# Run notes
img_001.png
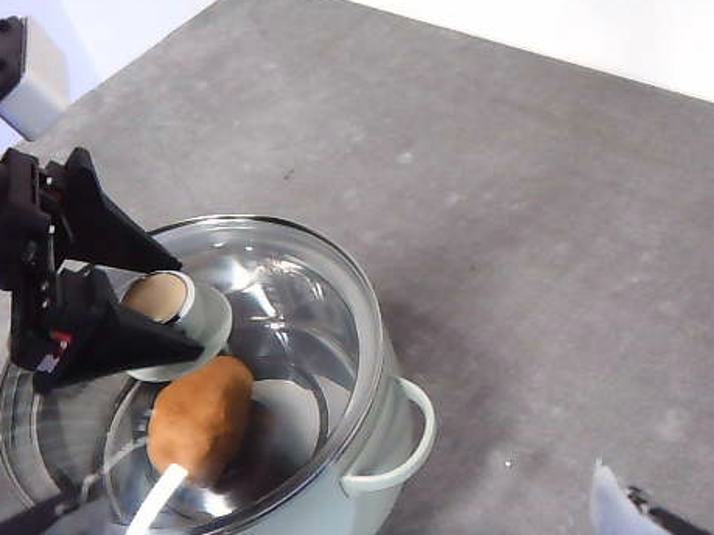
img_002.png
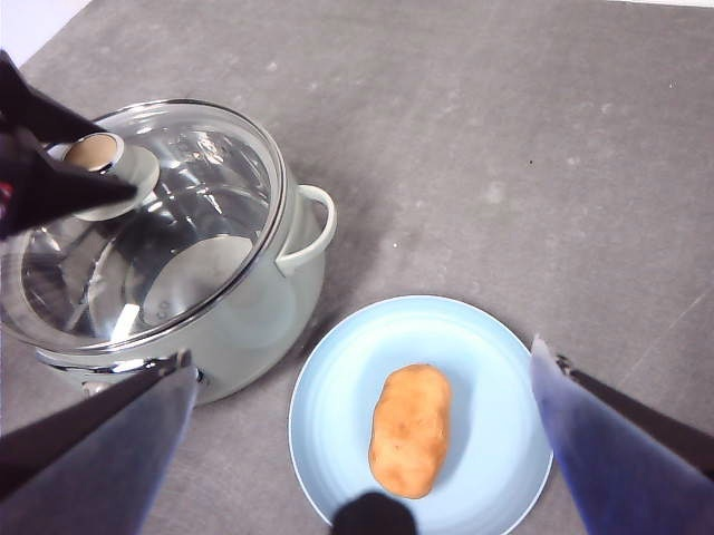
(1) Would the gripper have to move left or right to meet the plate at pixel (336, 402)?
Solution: left
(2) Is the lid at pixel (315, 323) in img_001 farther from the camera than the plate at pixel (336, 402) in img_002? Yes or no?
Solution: Yes.
